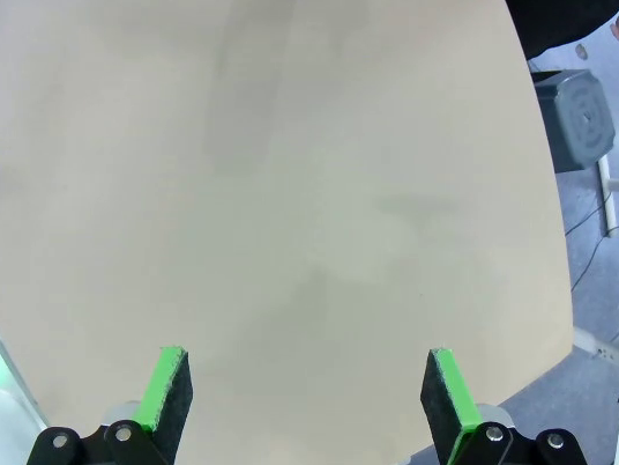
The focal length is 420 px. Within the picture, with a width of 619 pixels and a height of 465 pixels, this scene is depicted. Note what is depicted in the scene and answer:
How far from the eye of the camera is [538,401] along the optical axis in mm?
1611

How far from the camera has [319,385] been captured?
383 mm

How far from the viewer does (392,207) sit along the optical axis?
377 millimetres

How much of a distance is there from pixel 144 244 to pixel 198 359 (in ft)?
0.365

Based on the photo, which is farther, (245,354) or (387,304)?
(387,304)

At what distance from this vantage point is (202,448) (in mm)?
362

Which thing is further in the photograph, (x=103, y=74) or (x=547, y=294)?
(x=547, y=294)

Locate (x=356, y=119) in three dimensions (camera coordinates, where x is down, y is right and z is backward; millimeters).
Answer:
(-99, 41, -358)

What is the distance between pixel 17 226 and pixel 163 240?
13.3cm

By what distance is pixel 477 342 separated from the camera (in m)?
0.425

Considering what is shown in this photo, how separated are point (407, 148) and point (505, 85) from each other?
0.473 feet

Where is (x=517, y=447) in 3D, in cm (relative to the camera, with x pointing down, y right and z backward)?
(5.3, 5.2, -8.5)

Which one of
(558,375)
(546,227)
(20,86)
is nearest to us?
(20,86)

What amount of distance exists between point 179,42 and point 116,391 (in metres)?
0.311

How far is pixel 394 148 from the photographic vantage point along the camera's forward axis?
1.215ft

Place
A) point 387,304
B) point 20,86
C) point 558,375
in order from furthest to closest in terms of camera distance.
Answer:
1. point 558,375
2. point 387,304
3. point 20,86

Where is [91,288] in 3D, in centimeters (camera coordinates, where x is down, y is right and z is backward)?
(4.5, -18.5, -31.9)

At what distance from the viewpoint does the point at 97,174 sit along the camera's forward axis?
12.16 inches

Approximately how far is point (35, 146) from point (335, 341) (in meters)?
0.321

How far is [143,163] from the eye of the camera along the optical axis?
1.044ft

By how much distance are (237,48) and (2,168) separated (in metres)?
0.225

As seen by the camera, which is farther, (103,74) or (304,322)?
(304,322)

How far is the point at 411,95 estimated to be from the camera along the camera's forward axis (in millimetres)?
368
